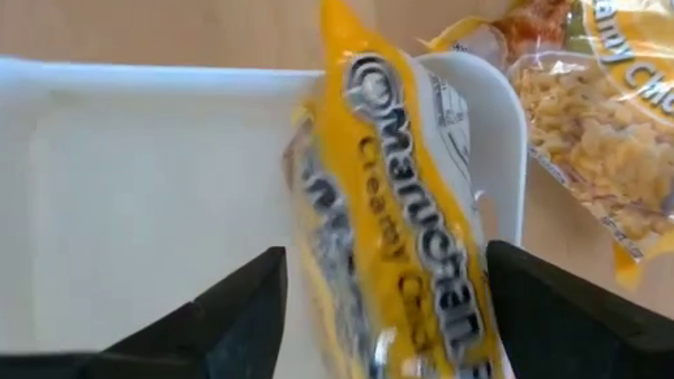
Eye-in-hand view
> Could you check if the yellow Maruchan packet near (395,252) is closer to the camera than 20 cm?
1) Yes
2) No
1
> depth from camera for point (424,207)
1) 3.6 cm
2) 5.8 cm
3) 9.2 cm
3
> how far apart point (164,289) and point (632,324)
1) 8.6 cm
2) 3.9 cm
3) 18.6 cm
3
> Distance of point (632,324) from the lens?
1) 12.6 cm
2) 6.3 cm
2
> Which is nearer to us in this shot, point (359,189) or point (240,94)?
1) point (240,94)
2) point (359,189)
2
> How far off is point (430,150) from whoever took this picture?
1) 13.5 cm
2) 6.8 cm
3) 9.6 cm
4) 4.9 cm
3
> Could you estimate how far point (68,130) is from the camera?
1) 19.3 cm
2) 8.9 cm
1
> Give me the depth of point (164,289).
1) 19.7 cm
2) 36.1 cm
1
